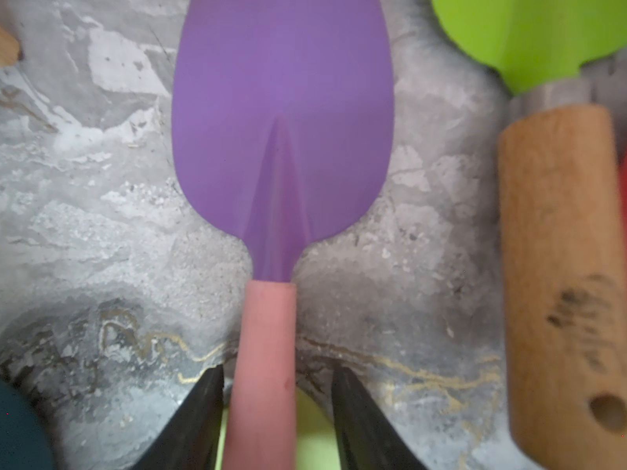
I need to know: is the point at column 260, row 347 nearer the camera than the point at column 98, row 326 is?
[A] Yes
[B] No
A
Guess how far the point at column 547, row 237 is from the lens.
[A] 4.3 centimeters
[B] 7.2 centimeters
B
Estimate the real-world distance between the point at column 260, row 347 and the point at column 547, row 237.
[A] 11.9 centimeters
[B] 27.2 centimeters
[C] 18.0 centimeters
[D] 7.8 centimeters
D
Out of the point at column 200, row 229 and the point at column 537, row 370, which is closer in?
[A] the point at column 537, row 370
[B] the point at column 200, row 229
A
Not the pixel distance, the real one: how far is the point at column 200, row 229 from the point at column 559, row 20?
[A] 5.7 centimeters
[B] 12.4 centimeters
B
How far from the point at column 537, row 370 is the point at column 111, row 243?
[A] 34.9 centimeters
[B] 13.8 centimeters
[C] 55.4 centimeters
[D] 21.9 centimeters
B
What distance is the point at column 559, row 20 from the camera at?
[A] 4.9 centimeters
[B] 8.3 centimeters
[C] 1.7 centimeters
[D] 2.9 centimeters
B
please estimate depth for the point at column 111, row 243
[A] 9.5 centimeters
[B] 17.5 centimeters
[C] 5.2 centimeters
A
